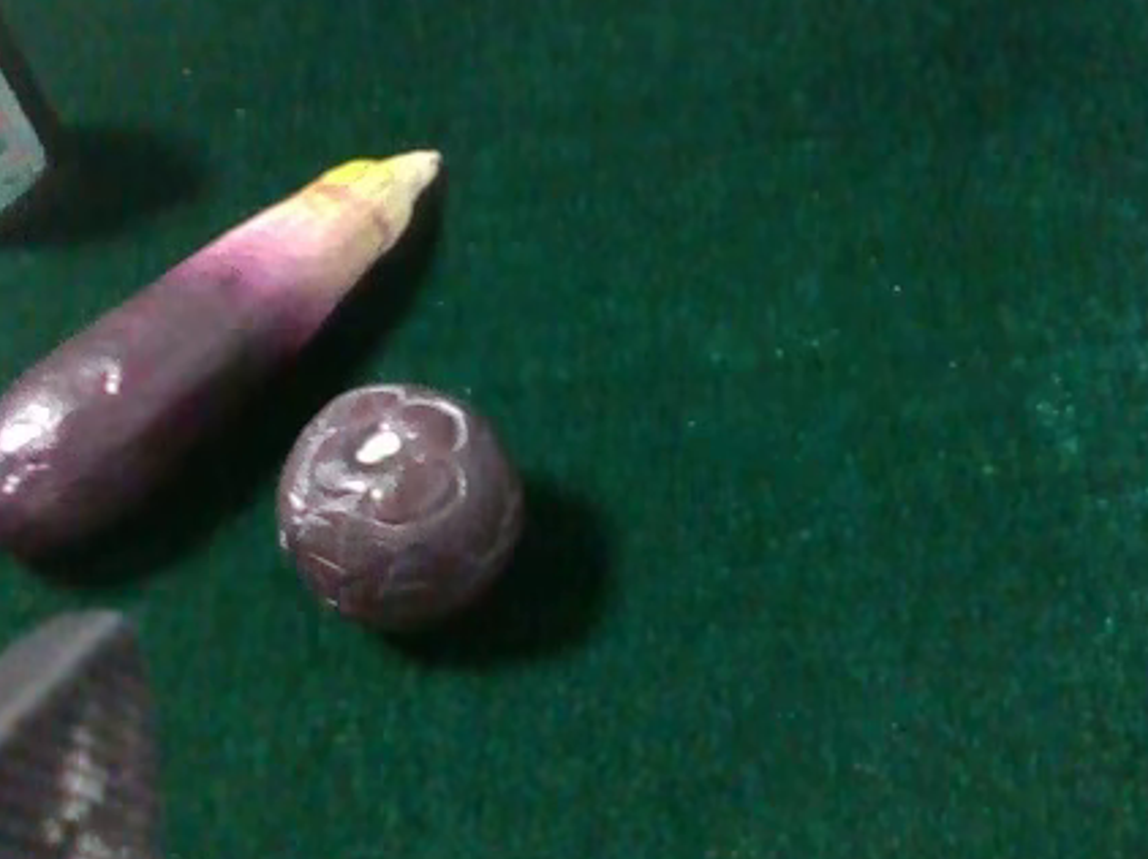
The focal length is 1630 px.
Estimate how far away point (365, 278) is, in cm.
49.6
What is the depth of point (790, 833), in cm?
37.9
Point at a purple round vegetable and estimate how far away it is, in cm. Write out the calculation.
Position in the image: (401, 509)
Edges: (291, 453), (508, 561)
Apparent span = sqrt((508 - 291)**2 + (561 - 453)**2) = 242 px
Real span ~ 5.8 cm
Depth = focal length * real span / apparent span = 1630 * 5.8 / 242 = 39.1 cm
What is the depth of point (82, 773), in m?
0.099
